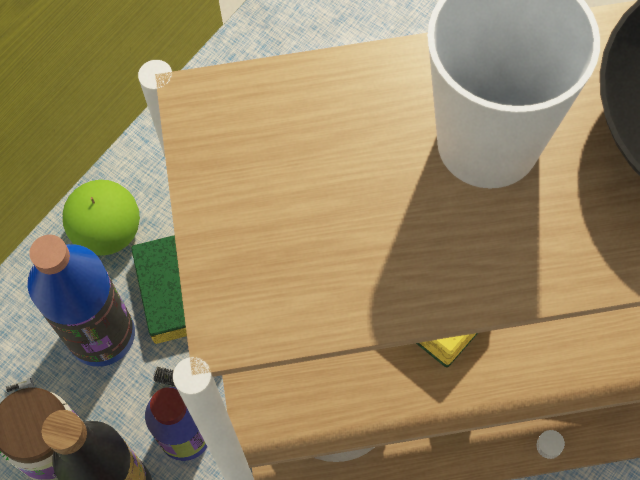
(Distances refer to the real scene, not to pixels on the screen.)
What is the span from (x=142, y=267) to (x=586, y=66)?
2.107ft

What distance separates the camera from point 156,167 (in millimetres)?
1168

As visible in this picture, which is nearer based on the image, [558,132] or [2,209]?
[558,132]

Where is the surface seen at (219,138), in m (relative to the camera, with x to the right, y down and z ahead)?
(-0.058, -0.058, 0.637)

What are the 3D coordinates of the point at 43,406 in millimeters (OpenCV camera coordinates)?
(-240, 144, 960)

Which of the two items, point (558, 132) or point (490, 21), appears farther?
point (558, 132)

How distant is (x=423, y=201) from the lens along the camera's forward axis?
618 millimetres

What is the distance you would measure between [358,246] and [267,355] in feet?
0.26

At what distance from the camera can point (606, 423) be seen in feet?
3.41

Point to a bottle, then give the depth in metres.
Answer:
(89, 450), 0.854 metres

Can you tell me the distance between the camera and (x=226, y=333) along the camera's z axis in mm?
590

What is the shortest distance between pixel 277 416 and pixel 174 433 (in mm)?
188

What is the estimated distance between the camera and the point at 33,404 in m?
0.96

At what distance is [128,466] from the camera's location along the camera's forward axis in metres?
0.92

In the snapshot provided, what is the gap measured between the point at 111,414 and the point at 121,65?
652 millimetres

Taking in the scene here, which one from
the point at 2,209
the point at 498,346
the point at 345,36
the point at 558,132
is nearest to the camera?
the point at 558,132

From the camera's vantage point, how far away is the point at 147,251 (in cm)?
109.6

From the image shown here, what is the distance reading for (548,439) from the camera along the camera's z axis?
3.350ft
